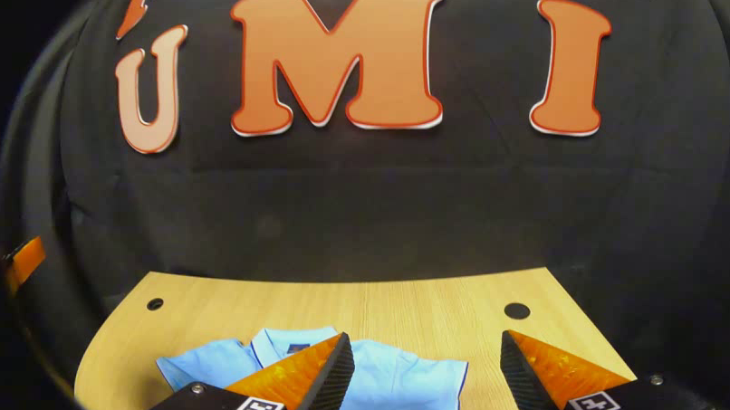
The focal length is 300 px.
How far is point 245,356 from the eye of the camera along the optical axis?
40.9 centimetres

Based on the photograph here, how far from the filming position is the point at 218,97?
0.415m

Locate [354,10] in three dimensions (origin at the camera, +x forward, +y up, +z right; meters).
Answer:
(0.332, 0.317, -0.032)

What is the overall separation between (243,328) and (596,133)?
0.793m

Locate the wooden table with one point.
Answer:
[381, 304]

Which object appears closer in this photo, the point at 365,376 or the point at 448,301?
the point at 365,376

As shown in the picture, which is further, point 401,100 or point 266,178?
point 266,178

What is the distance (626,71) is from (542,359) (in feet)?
1.861

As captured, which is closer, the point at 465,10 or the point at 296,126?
the point at 465,10

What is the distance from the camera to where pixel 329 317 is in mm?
528

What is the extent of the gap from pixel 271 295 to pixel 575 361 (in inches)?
24.58

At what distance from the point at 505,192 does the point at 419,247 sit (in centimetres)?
20.6

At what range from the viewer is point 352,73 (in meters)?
0.385

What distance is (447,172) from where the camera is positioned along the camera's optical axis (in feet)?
1.518

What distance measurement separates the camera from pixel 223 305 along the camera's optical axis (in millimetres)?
571

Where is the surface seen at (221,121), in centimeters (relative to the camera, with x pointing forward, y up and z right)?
(43.9, 15.9, -25.3)

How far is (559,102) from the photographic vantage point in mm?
367

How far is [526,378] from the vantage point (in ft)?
0.277
